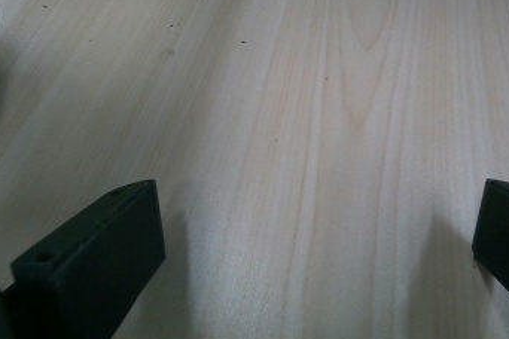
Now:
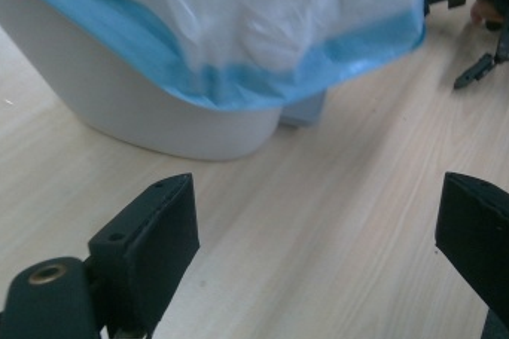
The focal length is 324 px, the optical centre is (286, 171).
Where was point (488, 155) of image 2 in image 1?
[446, 46]
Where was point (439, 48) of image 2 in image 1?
out of view
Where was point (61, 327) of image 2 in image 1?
on the gripper
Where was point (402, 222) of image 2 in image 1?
[302, 311]
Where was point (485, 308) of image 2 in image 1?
out of view
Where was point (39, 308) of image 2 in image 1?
on the gripper
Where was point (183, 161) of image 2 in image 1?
out of view
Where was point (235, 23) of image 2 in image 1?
out of view
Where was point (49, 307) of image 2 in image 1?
on the gripper
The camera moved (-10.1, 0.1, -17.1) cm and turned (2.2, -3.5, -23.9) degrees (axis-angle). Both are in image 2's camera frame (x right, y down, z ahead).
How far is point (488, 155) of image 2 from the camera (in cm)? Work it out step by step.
In image 1: (446, 46)
Lens distortion: small
Without the rotation = (446, 46) rotated by (-2.2, 3.5, 23.9) degrees = (505, 137)
Parallax in y = 137 − 155 = -18 px
Pixels from centre = 137 − 171 = -34 px
Depth = (focal length × move down − pixels from centre × move ahead) / parallax = (324 × 0.1 − (-34) × (-17.1)) / (-18) = (32.4 − 581.4) / (-18) = -549 / (-18) = 30.5 cm
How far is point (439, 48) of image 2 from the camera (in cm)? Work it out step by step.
In image 1: out of view, so can't triangulate
Depth by eye ≈ 36.6 cm
